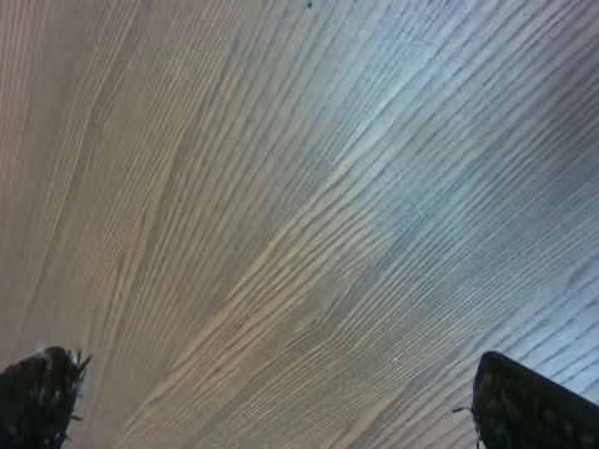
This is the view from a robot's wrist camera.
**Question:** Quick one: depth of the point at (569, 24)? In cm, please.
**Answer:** Around 23.0 centimeters.

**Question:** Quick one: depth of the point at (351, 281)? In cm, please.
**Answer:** Around 33.3 centimeters.

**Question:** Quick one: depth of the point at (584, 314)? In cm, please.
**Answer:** Around 27.3 centimeters.

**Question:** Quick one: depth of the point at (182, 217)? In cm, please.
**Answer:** Around 38.3 centimeters.

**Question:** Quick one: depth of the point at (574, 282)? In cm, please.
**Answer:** Around 26.9 centimeters.

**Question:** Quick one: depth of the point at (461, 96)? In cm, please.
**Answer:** Around 26.2 centimeters.

